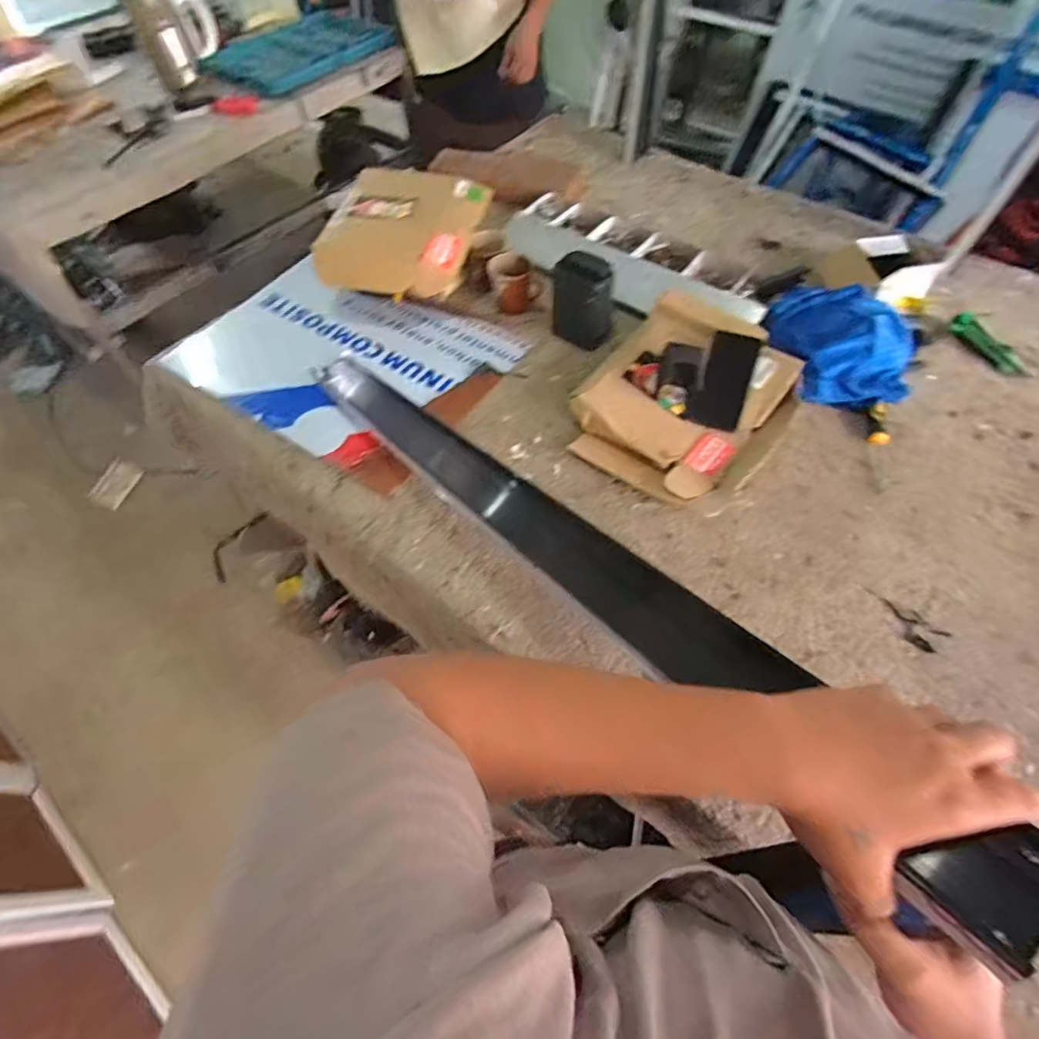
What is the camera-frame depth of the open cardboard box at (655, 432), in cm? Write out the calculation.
Edges: (733, 317), (637, 490)
Actual size across the line of sight ≈ 30.5 cm
Size in pixels = √((733 − 637)² + (490 − 317)²) = 198 px
Focal length ≈ 560 px
Distance = focal length × actual size ÷ size in pixels = 560 × 30.5 ÷ 198 = 86.3 cm
